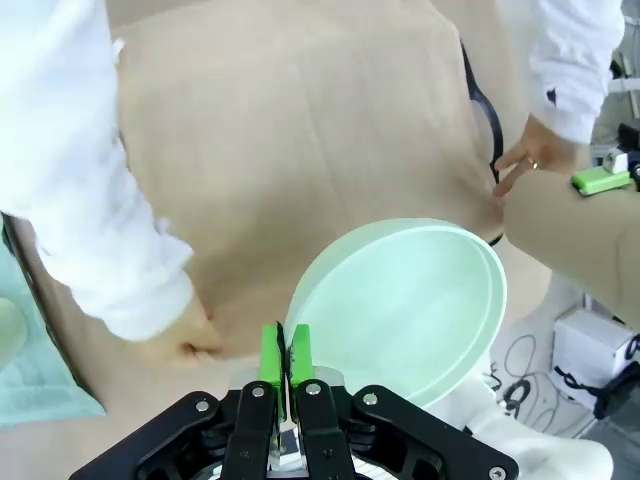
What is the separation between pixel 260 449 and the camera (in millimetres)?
83

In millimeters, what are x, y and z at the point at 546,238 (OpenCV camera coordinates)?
(155, -6, 206)

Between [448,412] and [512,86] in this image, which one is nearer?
[512,86]

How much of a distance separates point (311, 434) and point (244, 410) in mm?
21

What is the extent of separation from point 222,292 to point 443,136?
0.32m

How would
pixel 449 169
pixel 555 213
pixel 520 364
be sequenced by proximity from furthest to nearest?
pixel 520 364, pixel 449 169, pixel 555 213

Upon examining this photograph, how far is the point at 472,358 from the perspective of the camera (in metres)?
0.18

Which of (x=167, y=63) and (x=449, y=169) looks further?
(x=449, y=169)

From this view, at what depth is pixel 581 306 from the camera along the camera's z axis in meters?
1.86

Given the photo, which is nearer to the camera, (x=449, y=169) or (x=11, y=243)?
(x=11, y=243)

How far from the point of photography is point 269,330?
0.14 m

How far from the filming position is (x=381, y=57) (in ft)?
1.24

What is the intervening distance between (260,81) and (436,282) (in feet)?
0.96

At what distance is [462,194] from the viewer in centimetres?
43.2

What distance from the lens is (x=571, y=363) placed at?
1661mm

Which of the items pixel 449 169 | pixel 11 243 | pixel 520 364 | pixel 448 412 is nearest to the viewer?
pixel 11 243

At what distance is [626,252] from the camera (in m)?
0.14

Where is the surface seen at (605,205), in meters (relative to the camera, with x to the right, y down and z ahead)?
(0.171, -0.025, 0.161)

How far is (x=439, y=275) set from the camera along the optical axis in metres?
0.17

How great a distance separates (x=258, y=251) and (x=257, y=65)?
203 mm

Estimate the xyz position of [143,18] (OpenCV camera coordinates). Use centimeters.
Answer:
(-18.5, -25.2, 31.3)

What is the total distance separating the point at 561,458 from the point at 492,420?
0.15 metres

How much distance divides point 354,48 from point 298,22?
70 millimetres
